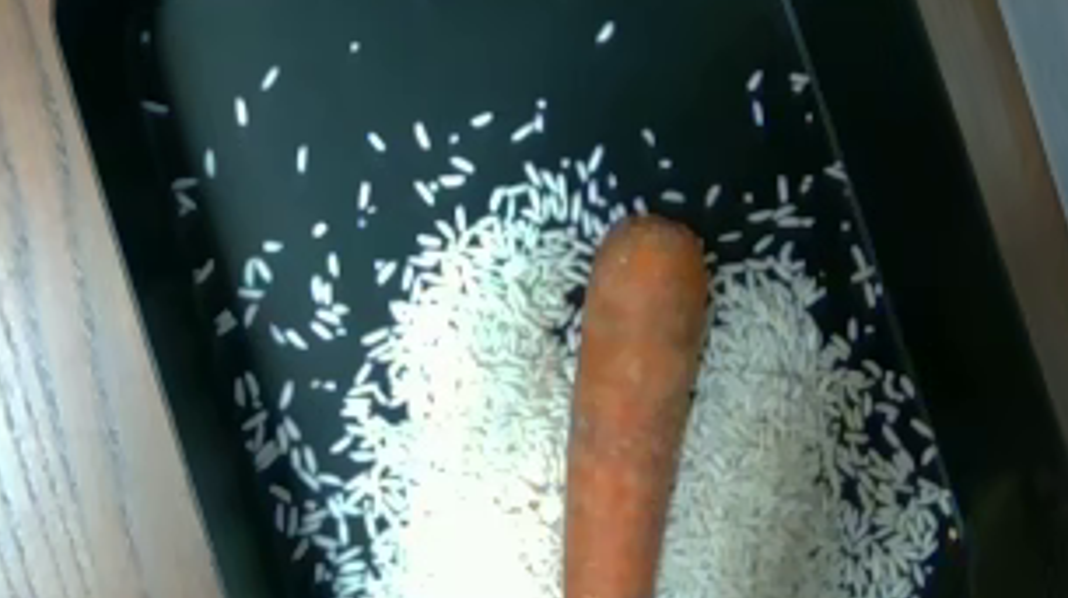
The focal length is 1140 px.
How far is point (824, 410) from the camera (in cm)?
28.8
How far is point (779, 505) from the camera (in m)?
0.284
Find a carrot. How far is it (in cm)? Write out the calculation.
Pixel: (649, 271)
Edge pixels: (570, 483), (670, 497)
Apparent size = √((670 − 570)² + (497 − 483)²) = 101 px
Actual size ≈ 2.4 cm
Depth = focal length × actual size ÷ apparent size = 1140 × 2.4 ÷ 101 = 27.1 cm
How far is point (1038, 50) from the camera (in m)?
0.294
